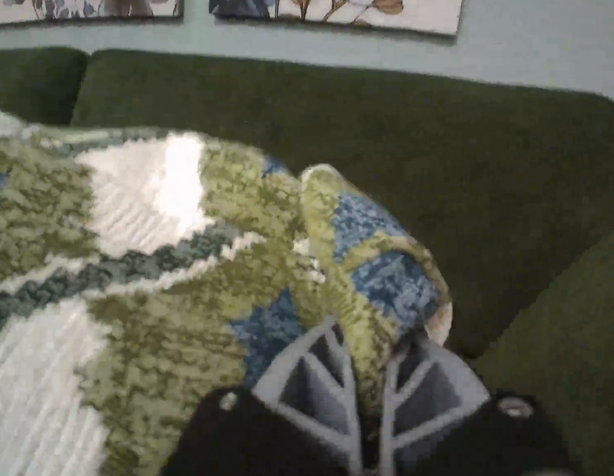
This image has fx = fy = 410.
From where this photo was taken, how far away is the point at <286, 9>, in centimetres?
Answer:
91.8
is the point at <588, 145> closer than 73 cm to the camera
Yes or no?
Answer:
Yes.
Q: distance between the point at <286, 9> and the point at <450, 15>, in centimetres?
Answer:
38.8
